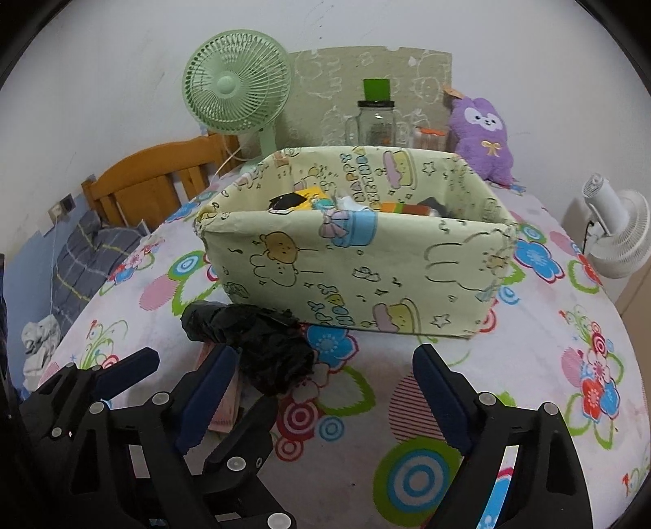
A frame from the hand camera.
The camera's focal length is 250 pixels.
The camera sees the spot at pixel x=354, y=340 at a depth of 18.0 centimeters.
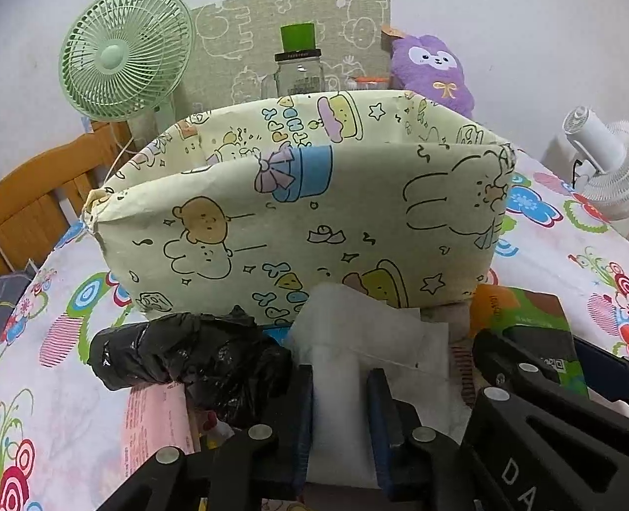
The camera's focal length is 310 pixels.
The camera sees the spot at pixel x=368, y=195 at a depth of 11.3 centimeters.
